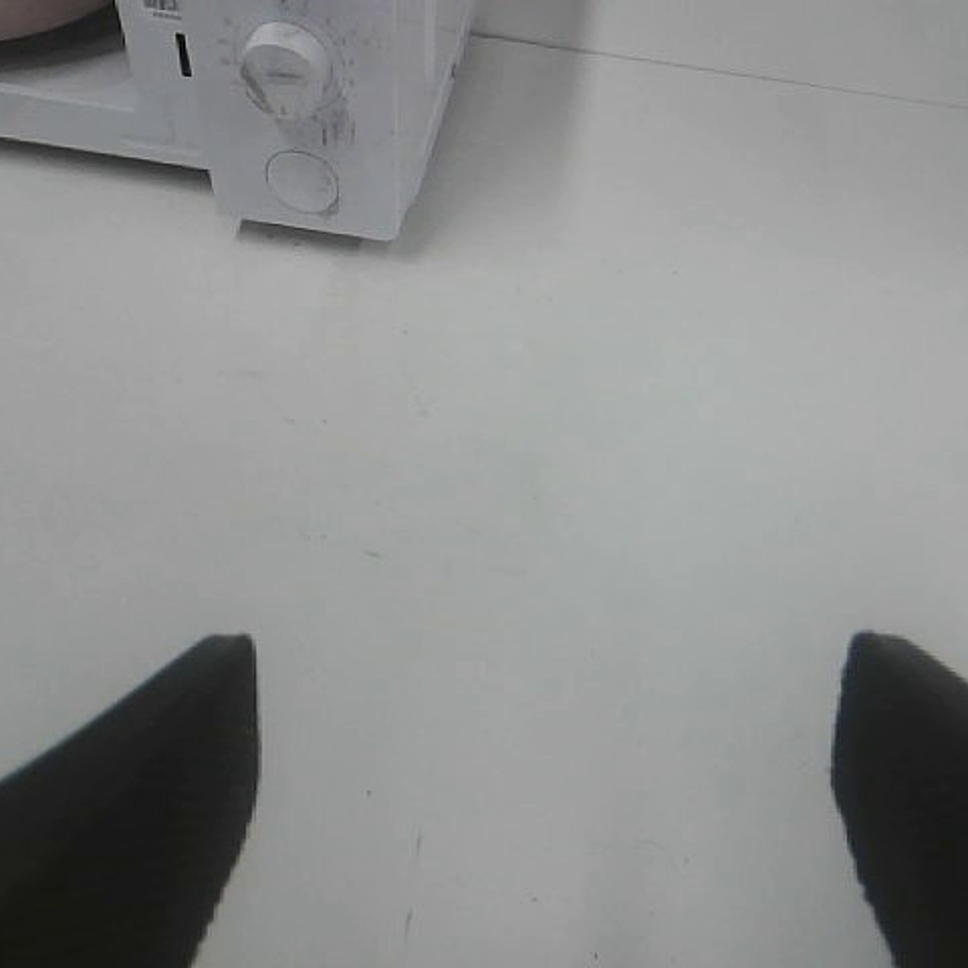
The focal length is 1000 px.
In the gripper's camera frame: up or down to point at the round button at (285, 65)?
up
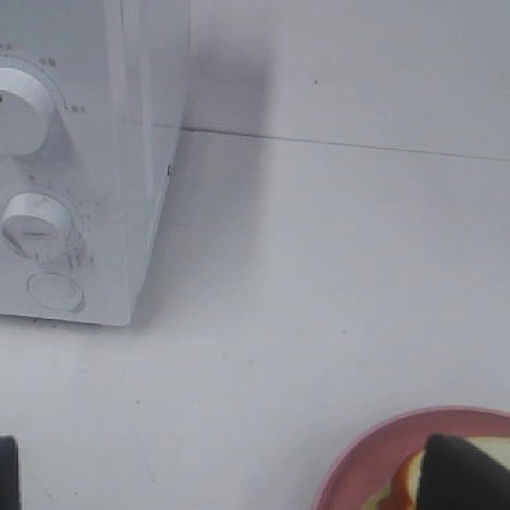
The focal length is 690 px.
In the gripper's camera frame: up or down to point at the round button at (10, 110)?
up
